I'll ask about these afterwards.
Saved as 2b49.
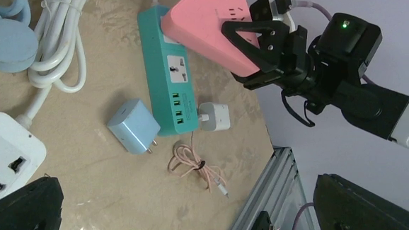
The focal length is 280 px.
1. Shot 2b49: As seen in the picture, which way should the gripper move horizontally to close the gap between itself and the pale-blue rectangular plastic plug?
left
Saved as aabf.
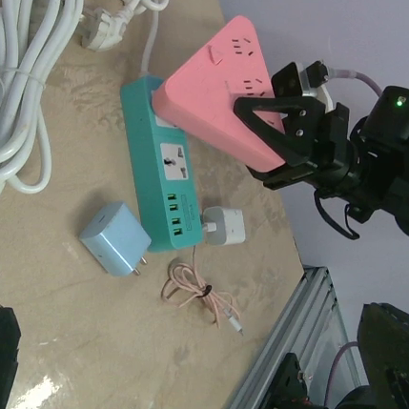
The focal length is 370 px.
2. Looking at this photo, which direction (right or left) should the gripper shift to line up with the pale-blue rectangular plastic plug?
left
